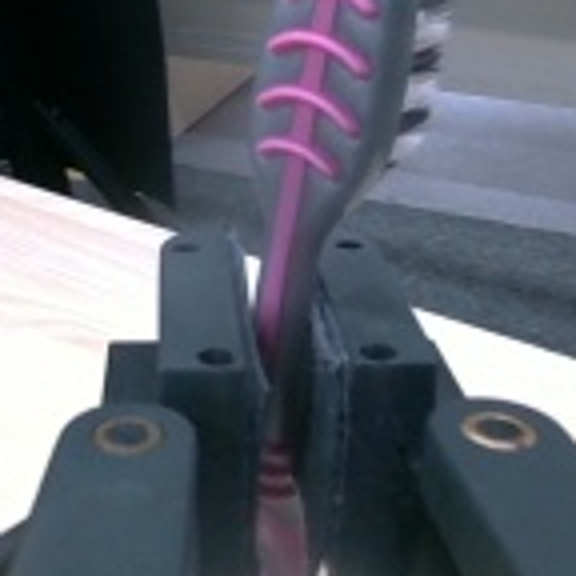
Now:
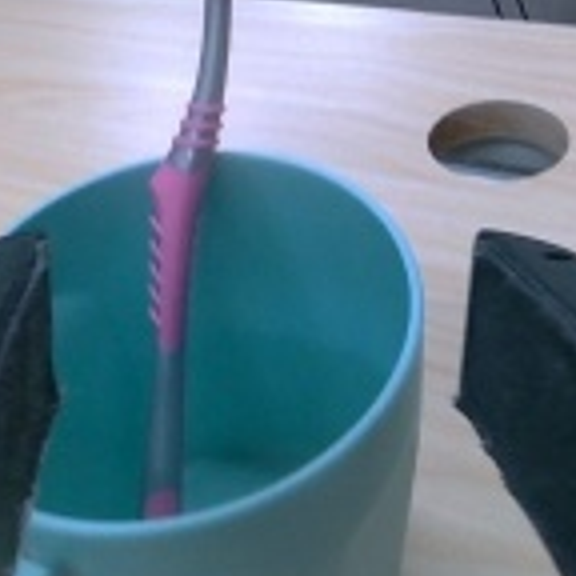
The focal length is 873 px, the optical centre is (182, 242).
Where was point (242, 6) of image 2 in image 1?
hidden
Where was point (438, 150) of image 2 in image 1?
hidden
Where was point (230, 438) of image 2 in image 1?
out of view
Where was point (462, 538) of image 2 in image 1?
out of view
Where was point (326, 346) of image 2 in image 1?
out of view
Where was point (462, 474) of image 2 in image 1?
out of view
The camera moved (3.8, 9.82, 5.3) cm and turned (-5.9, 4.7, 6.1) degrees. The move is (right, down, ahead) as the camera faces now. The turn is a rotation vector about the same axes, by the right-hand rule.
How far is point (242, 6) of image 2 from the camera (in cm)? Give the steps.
In image 1: hidden, so can't triangulate
Depth ≈ 44.6 cm
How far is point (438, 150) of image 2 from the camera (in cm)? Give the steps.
In image 1: hidden, so can't triangulate
Depth ≈ 34.3 cm
